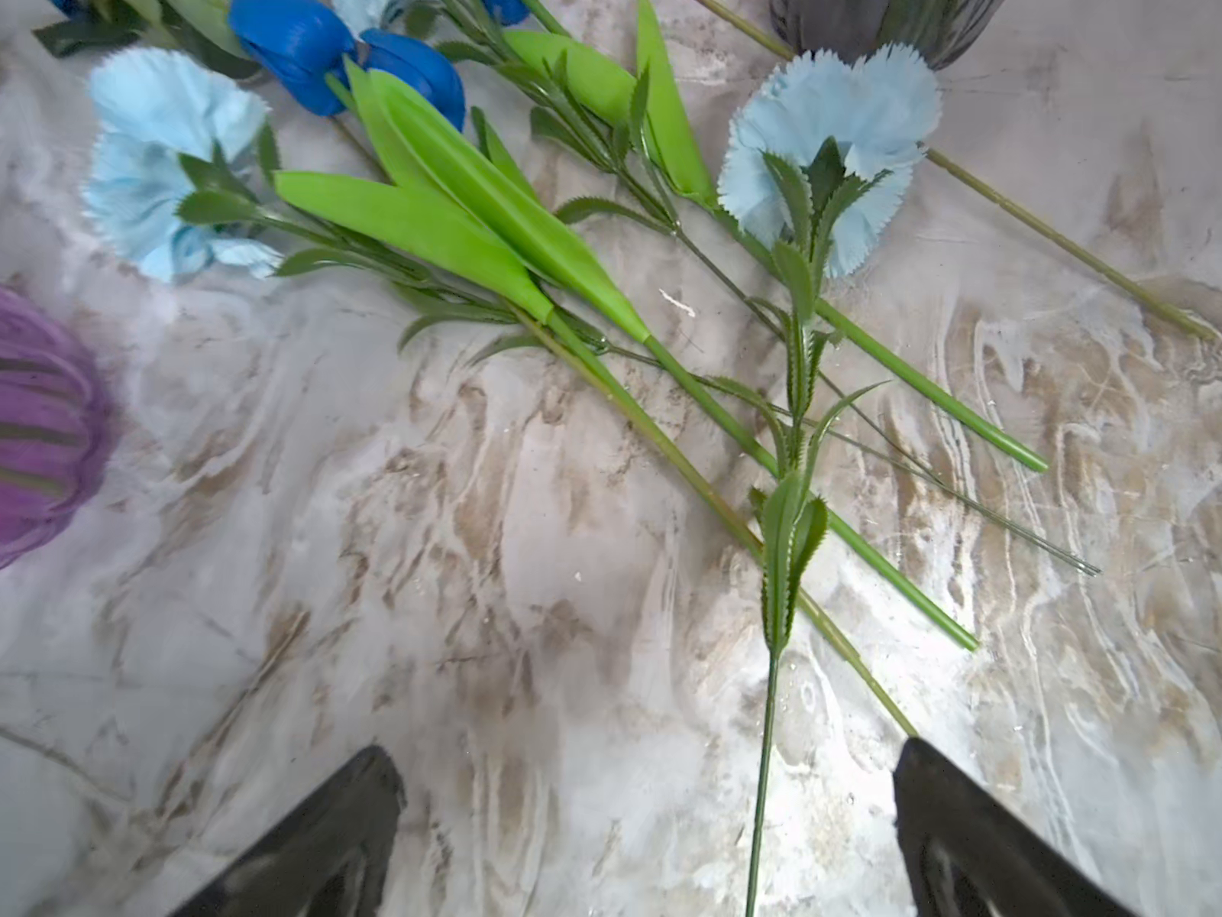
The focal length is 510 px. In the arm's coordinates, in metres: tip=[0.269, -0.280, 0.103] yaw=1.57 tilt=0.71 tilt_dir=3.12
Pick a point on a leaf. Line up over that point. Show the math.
Leaf: at (579, 208)
Going straight down, the gripper lands at: (640, 693)
Offset right in the picture ≈ -0.025 m
Offset up in the picture ≈ 0.180 m
Picture right, in the arm's axes = (cos(yaw), sin(yaw)) = (cos(1.57), sin(1.57)) = (0.001, 1.000)
Picture up, in the arm's axes = (-sin(yaw), cos(yaw)) = (-1.000, 0.001)
Move = offset right × picture right + offset up × picture up = -0.025 × (0.001, 1.000) + 0.180 × (-1.000, 0.001) = (-0.180, -0.025) m
New position = tip + move = (0.269, -0.280) + (-0.180, -0.025) = (0.089, -0.305) m
Distance to move = √((-0.180)² + (-0.025)²) = 0.182 m
Lined up before the move (within 0.02 m)? 0.182 ≥ 0.02, so no
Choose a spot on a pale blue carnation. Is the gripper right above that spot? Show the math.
Pale blue carnation: at (869, 103)
Going straight down, the gripper lands at: (640, 693)
Offset right in the picture ≈ 0.075 m
Offset up in the picture ≈ 0.175 m
Picture right, in the arm's axes = (cos(yaw), sin(yaw)) = (cos(1.57), sin(1.57)) = (0.001, 1.000)
Picture up, in the arm's axes = (-sin(yaw), cos(yaw)) = (-1.000, 0.001)
Move = offset right × picture right + offset up × picture up = 0.075 × (0.001, 1.000) + 0.175 × (-1.000, 0.001) = (-0.175, 0.075) m
New position = tip + move = (0.269, -0.280) + (-0.175, 0.075) = (0.094, -0.205) m
Distance to move = √((-0.175)² + 0.075²) = 0.190 m
Lined up (within 0.02 m)? 0.190 ≥ 0.02, so no
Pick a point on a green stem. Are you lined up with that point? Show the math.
Green stem: at (829, 313)
Going straight down, the gripper lands at: (640, 693)
Offset right in the picture ≈ 0.078 m
Offset up in the picture ≈ 0.135 m
Picture right, in the arm's axes = (cos(yaw), sin(yaw)) = (cos(1.57), sin(1.57)) = (0.001, 1.000)
Picture up, in the arm's axes = (-sin(yaw), cos(yaw)) = (-1.000, 0.001)
Move = offset right × picture right + offset up × picture up = 0.078 × (0.001, 1.000) + 0.135 × (-1.000, 0.001) = (-0.135, 0.078) m
New position = tip + move = (0.269, -0.280) + (-0.135, 0.078) = (0.134, -0.202) m
Distance to move = √((-0.135)² + 0.078²) = 0.156 m
Lined up (within 0.02 m)? 0.156 ≥ 0.02, so no
